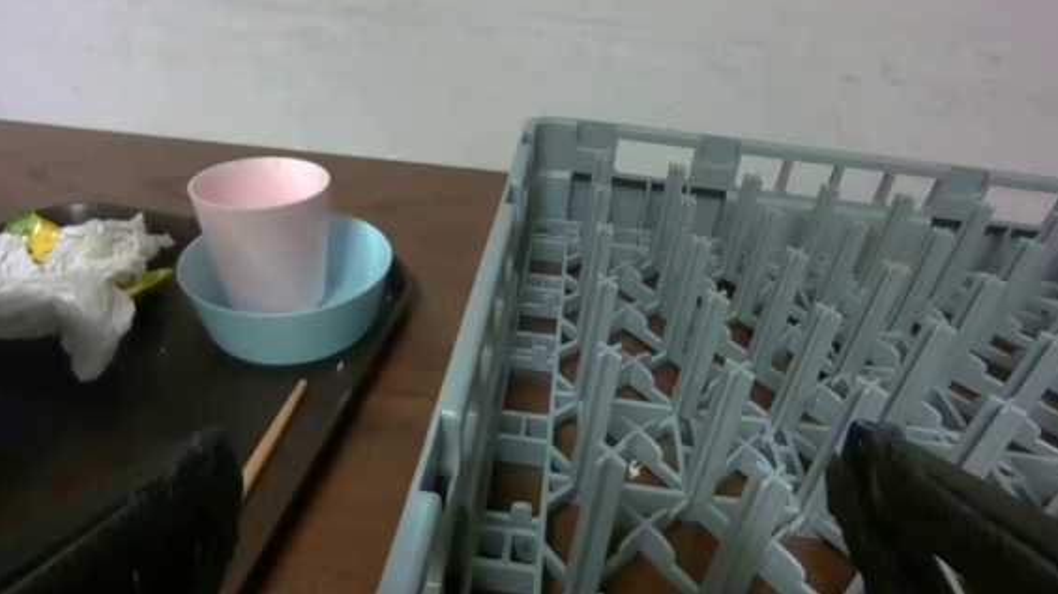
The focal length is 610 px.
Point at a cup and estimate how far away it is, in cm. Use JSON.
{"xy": [283, 229], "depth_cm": 32.1}
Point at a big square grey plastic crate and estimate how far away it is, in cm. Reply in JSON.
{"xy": [729, 383], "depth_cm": 24.1}
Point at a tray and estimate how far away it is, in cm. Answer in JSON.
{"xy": [42, 435], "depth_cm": 28.4}
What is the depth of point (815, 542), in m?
0.272
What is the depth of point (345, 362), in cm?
34.2
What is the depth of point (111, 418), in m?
0.297
